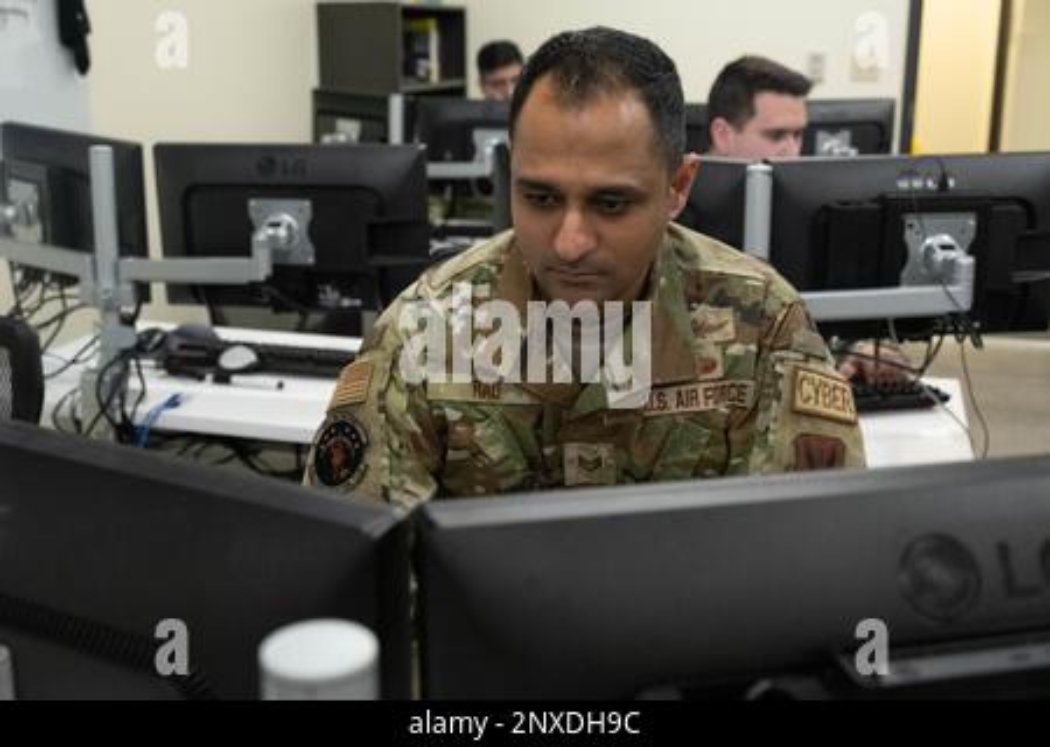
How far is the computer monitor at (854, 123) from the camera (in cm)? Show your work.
Edges: (806, 129), (894, 127)
True size ≈ 26.2 cm
Size in the image = √((894 - 806)² + (129 - 127)²) = 88 px
Focal length ≈ 1150 px
Depth = focal length · true size / size in the image = 1150 · 26.2 / 88 = 342.4 cm
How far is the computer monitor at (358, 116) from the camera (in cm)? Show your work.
Edges: (312, 114), (416, 117)
True size ≈ 30.9 cm
Size in the image = √((416 - 312)² + (117 - 114)²) = 104 px
Depth = focal length · true size / size in the image = 1150 · 30.9 / 104 = 341.7 cm
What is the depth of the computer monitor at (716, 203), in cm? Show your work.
Edges: (728, 159), (728, 245)
True size ≈ 14.5 cm
Size in the image = 245 - 159 = 86 px
Depth = focal length · true size / size in the image = 1150 · 14.5 / 86 = 193.9 cm
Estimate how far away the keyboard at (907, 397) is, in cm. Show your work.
Edges: (854, 399), (949, 394)
True size ≈ 18.4 cm
Size in the image = √((949 - 854)² + (399 - 394)²) = 95 px
Depth = focal length · true size / size in the image = 1150 · 18.4 / 95 = 222.7 cm
